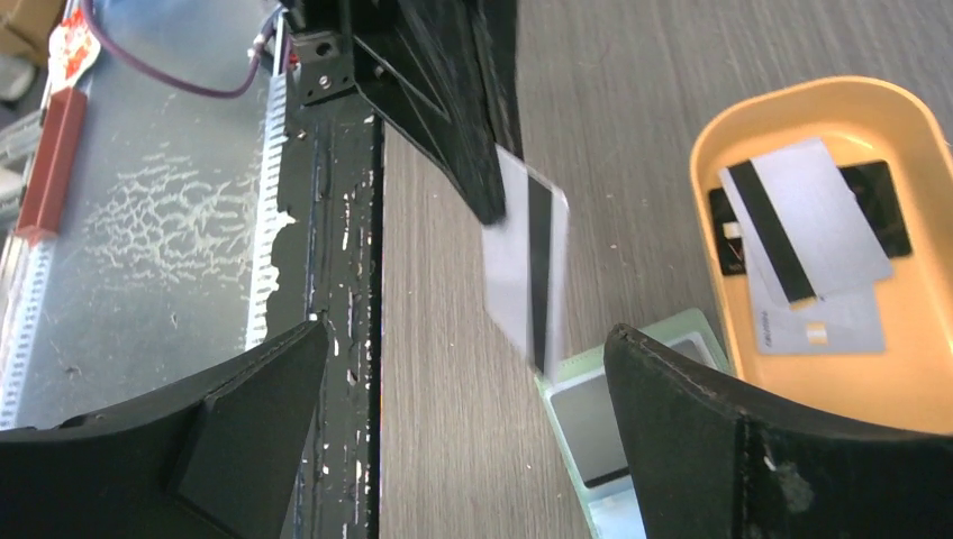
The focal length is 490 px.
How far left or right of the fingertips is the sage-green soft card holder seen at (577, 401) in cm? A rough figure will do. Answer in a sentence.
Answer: Taken left-right from the claw, the sage-green soft card holder seen at (577, 401) is located 6 cm to the right.
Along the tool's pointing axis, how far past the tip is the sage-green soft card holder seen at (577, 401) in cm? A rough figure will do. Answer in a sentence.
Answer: Measured along the approach axis, the fingertips are short of the sage-green soft card holder seen at (577, 401) by 4 cm.
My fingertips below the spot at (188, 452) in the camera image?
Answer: No.
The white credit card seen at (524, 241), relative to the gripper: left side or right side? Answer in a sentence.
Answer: To center on the white credit card seen at (524, 241), the arm must translate right.
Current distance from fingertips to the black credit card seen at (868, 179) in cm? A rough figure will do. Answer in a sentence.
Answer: The gap between the jaw tips and the black credit card seen at (868, 179) is about 24 cm.
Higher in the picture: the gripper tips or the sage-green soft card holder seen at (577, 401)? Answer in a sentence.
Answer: In the picture, the gripper tips appear higher than the sage-green soft card holder seen at (577, 401).
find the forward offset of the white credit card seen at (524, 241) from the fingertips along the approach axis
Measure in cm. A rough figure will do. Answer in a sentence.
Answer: Ignoring sideways offset, the white credit card seen at (524, 241) is ahead of the fingertips along the approach axis by 3 cm.
